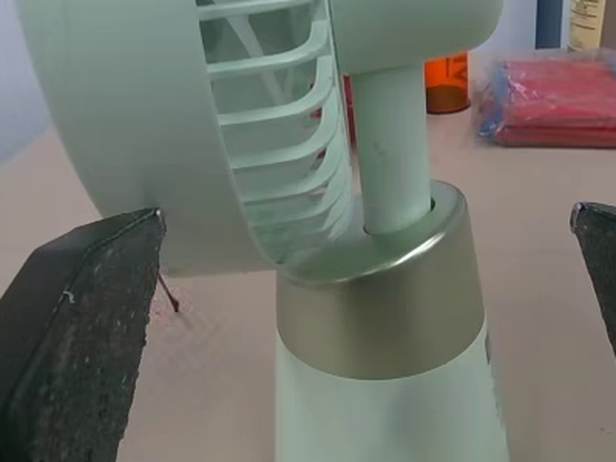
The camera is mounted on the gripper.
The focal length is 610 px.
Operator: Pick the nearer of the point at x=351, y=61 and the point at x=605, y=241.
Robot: point at x=605, y=241
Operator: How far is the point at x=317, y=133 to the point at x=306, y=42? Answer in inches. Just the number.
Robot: 0.6
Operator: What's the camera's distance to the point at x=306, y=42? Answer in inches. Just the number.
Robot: 4.2
